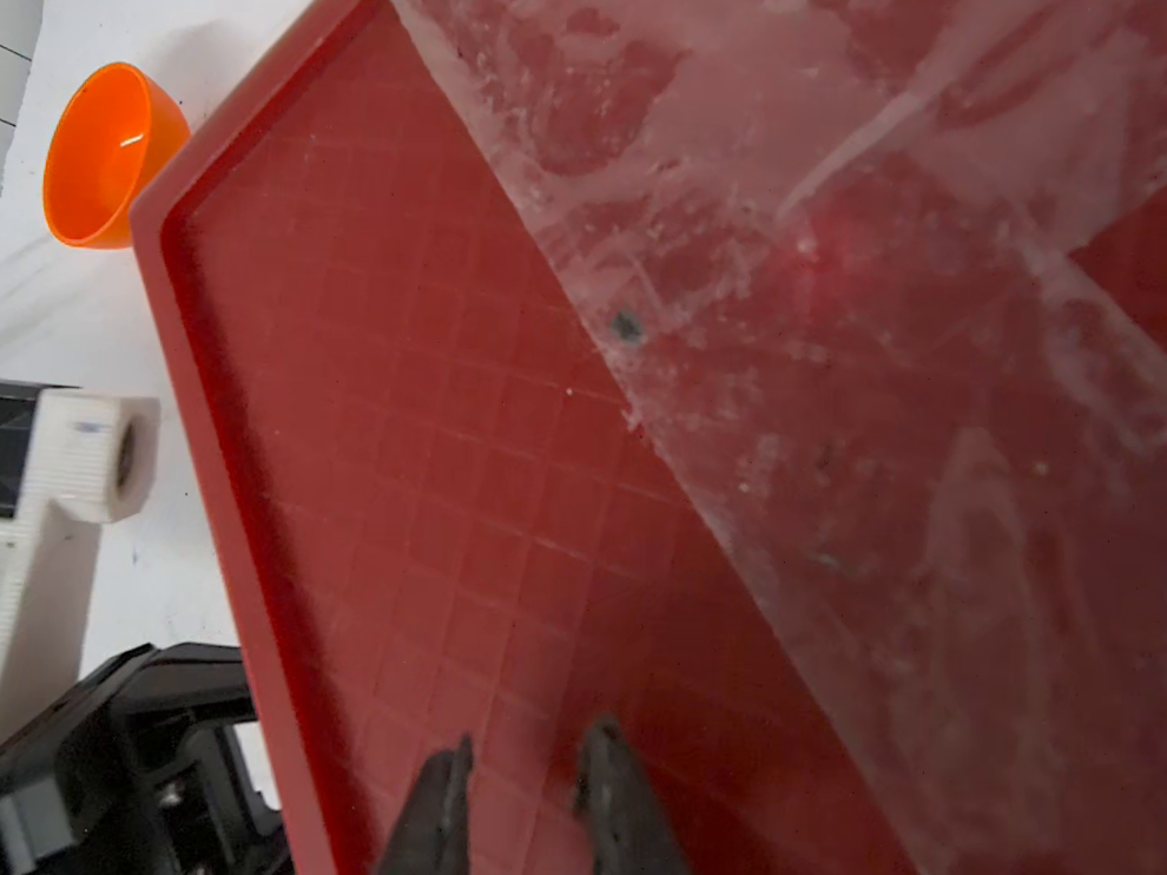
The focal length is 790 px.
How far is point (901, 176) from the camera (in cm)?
9.5
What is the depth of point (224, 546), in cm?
13.6
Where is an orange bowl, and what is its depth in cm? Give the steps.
Location: (103, 123)
Edge pixels: (60, 241), (150, 82)
Apparent size = sqrt((150 - 60)**2 + (241 - 82)**2) = 183 px
Real size ~ 11.2 cm
Distance = focal length * real size / apparent size = 790 * 11.2 / 183 = 48.3 cm
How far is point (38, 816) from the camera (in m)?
0.16
